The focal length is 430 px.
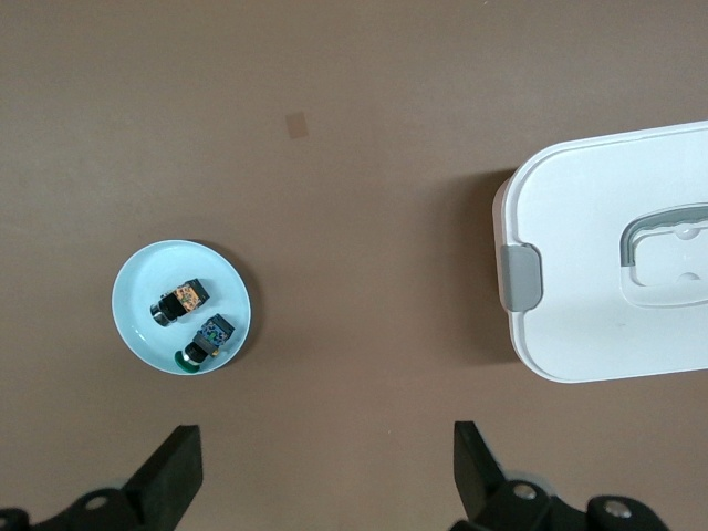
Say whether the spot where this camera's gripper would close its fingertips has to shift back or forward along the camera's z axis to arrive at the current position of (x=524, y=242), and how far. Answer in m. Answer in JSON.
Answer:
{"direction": "forward", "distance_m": 0.236}

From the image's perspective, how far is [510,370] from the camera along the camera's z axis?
584mm

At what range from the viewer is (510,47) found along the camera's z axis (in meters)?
0.508

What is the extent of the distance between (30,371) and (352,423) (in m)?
0.463

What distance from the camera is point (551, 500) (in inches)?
4.02

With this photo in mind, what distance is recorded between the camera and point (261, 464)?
62.1cm

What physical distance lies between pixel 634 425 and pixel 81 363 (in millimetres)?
781

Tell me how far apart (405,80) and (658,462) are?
630 mm

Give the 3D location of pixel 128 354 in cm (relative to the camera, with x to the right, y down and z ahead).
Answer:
(-31.9, 11.8, 59.5)

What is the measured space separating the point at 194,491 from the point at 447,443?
1.727ft

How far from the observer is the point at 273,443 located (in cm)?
61.4

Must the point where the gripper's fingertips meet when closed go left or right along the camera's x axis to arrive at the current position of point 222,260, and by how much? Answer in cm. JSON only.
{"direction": "left", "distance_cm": 16.4}

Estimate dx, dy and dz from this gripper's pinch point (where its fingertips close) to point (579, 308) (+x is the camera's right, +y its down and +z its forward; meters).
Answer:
(0.224, -0.026, 0.248)

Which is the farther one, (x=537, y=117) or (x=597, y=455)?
(x=597, y=455)

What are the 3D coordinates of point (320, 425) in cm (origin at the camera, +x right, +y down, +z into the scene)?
(-5.3, 22.0, 60.7)

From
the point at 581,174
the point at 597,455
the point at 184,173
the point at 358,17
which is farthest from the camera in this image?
the point at 597,455

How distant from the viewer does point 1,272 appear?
0.578 m

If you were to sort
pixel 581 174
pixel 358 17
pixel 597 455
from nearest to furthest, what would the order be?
pixel 581 174, pixel 358 17, pixel 597 455

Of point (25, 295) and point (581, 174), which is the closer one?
point (581, 174)

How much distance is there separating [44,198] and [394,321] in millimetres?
488

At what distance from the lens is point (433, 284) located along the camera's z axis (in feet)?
1.854

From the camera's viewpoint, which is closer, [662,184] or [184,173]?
[662,184]

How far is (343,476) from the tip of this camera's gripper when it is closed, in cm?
51.5

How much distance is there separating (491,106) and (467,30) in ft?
0.305

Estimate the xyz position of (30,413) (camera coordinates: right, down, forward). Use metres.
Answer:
(-0.474, 0.207, 0.616)

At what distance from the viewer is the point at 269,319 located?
1.903ft

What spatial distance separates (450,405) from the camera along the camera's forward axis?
1.955 feet
